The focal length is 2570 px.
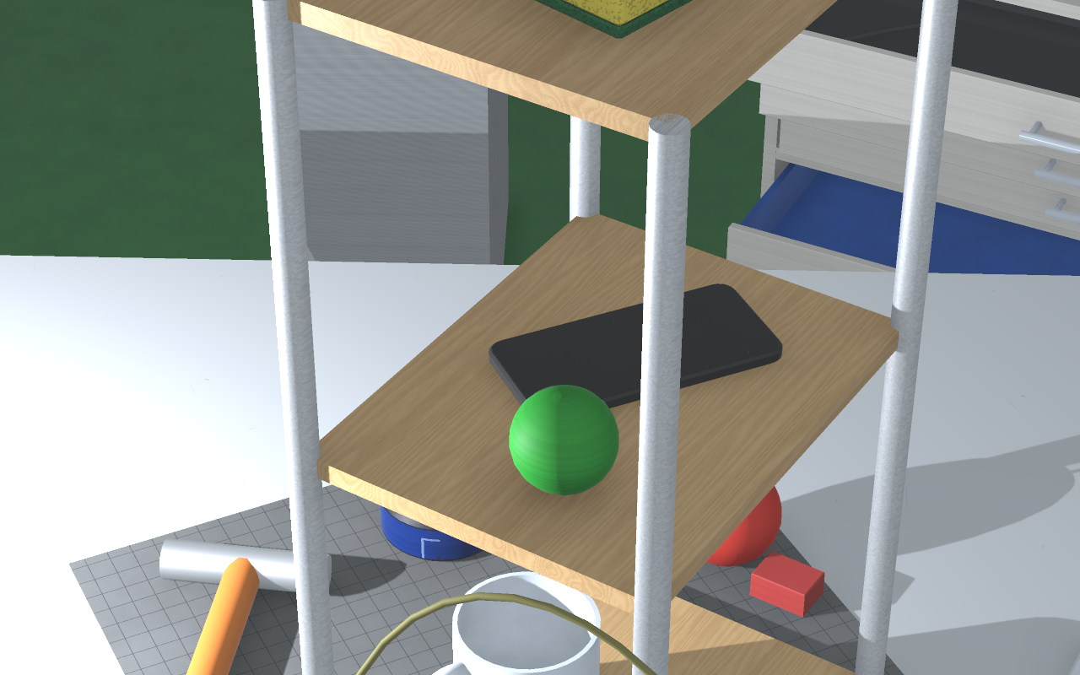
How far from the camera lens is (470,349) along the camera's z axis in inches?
56.41

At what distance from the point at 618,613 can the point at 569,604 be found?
0.341 ft

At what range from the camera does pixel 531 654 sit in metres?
1.60

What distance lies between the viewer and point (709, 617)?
1.66 m

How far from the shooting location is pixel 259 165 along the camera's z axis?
3.48 meters

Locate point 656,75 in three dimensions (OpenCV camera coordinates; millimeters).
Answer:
(51, -115, 1133)

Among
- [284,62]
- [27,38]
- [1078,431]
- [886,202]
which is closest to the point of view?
[284,62]

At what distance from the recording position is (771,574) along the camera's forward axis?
5.529ft

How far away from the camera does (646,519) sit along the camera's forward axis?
1222 millimetres

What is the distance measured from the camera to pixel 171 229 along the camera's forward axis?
3.36 meters

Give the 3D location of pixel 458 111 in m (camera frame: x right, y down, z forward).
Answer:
(-0.088, -0.244, 2.782)

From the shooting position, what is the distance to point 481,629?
1578 millimetres

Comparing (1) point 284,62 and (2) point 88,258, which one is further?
(2) point 88,258

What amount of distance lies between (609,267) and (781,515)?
11.35 inches

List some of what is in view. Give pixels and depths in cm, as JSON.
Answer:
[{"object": "phone", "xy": [617, 348], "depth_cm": 142.0}, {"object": "ball", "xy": [564, 440], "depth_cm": 129.5}]

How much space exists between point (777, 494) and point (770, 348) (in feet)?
0.99

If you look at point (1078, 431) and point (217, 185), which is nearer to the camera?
point (1078, 431)

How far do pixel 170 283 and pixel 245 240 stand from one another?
1.36 meters
